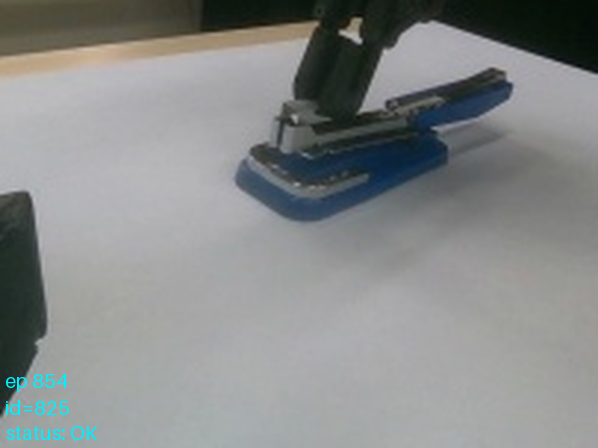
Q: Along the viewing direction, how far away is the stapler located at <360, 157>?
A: 34.3cm or so.
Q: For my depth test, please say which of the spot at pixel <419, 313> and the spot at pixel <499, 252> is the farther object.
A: The spot at pixel <499, 252> is further.
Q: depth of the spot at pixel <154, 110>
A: That's 39.5cm.
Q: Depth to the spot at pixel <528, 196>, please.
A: The depth is 37.3cm.
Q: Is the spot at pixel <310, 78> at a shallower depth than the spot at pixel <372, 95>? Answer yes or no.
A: yes
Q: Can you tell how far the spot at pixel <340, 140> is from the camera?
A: The depth is 33.3cm.
